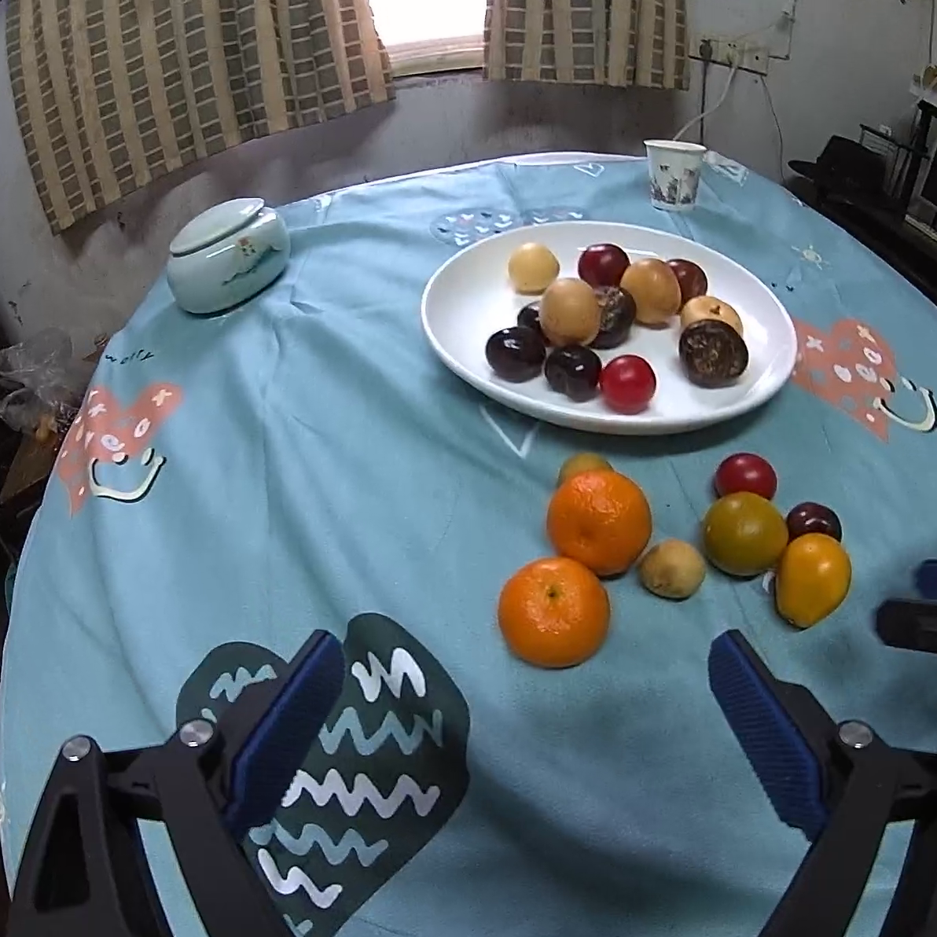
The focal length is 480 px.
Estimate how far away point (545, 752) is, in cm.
16.9
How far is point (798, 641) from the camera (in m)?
0.193
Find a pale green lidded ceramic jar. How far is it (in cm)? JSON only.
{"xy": [229, 256], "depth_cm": 33.8}
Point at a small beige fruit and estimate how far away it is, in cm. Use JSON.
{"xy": [671, 568], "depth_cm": 19.8}
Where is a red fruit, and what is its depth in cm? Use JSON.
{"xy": [746, 474], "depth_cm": 22.1}
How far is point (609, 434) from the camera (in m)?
0.245
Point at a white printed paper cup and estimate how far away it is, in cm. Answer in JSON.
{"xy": [675, 175], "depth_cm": 43.5}
